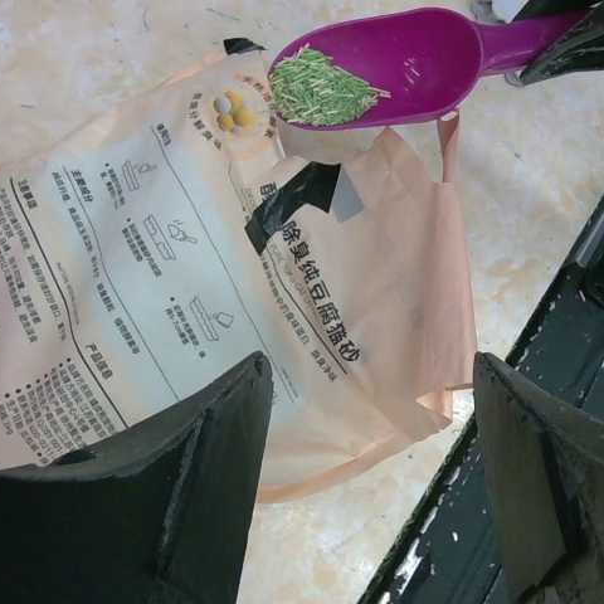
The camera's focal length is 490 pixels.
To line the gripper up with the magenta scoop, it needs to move 3.1 centimetres right.
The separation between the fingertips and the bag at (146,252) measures 14.1 centimetres.
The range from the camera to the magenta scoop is 28.9 centimetres.
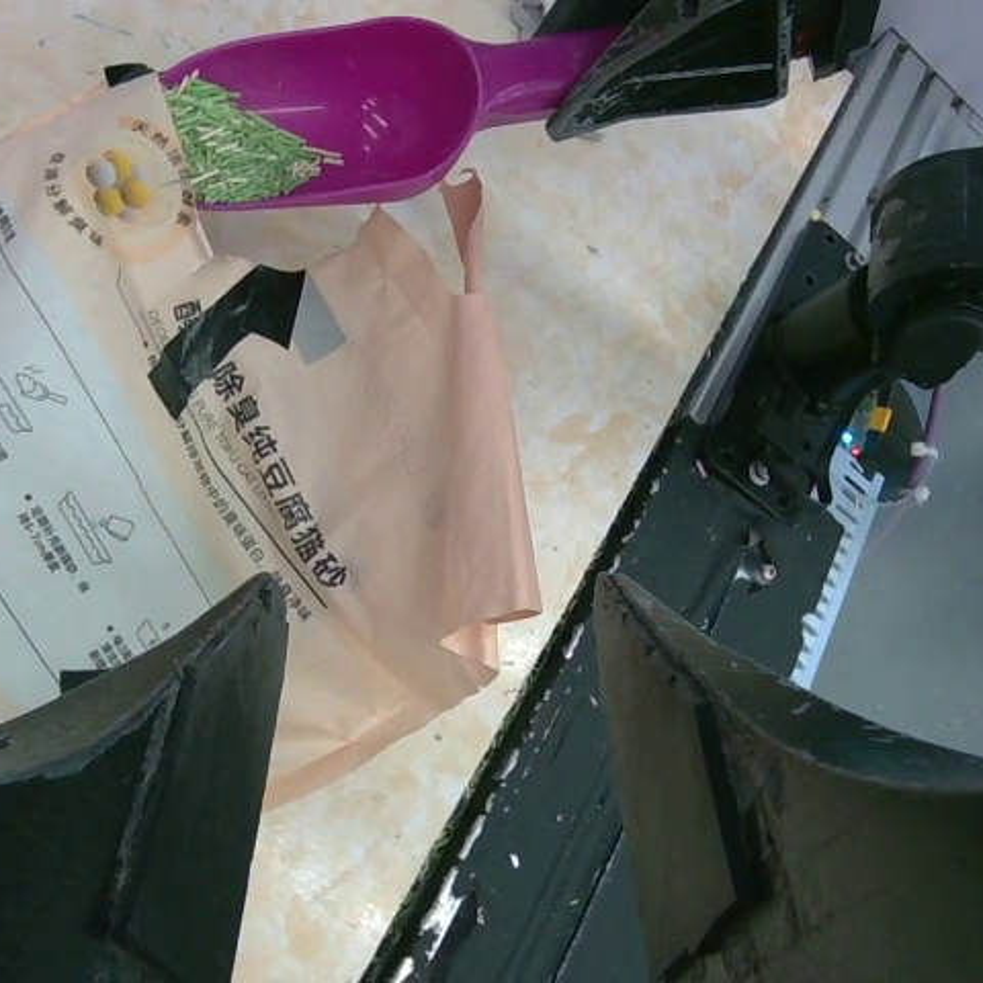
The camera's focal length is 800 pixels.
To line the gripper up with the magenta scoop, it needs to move 1.9 centimetres left.
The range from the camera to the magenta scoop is 29.0 centimetres.
